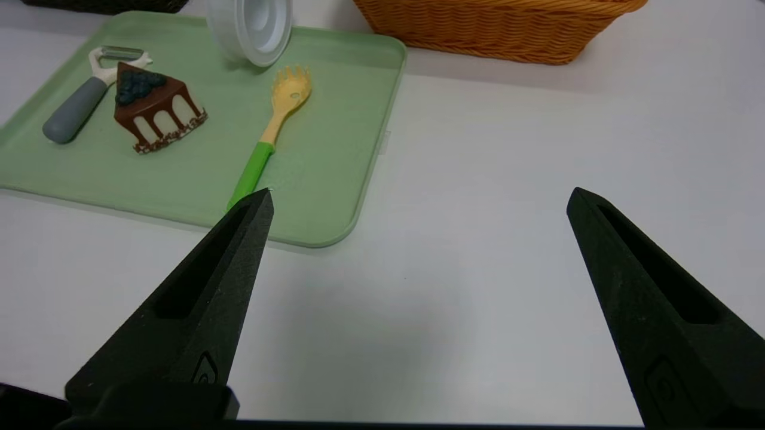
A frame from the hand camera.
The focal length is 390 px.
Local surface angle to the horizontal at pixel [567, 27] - 69 deg
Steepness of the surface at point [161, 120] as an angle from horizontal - 82 deg
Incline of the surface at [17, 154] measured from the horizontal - 0 deg
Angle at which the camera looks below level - 59 deg
